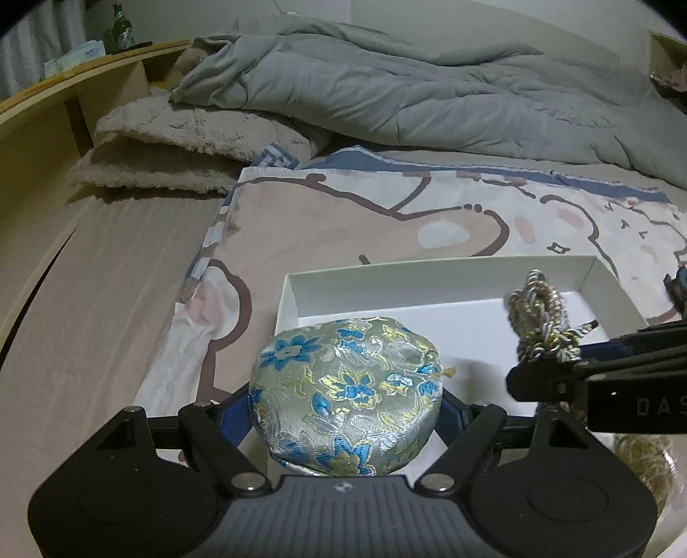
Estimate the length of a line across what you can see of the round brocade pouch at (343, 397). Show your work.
Actual size ~ 7.3 cm
Edge pixels: (249, 402), (442, 393)
Size in pixels = sqrt((442 - 249)**2 + (402 - 393)**2) = 193 px
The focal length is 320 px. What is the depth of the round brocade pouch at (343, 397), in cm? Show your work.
Distance from the camera = focal length * actual size / size in pixels = 320 * 7.3 / 193 = 12.1 cm
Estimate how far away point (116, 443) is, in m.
0.071
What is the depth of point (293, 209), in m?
0.370
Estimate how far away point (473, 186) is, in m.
0.398
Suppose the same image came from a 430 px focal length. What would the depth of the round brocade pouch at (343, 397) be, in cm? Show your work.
Distance from the camera = focal length * actual size / size in pixels = 430 * 7.3 / 193 = 16.3 cm
